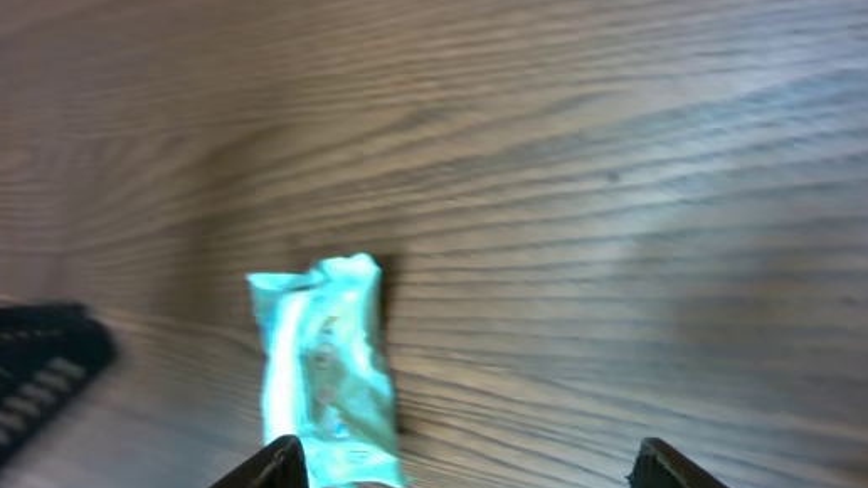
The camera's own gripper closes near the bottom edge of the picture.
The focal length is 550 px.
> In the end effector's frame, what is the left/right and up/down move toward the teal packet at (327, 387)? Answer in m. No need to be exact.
0.07 left, then 0.10 down
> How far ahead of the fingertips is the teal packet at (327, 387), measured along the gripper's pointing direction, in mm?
149
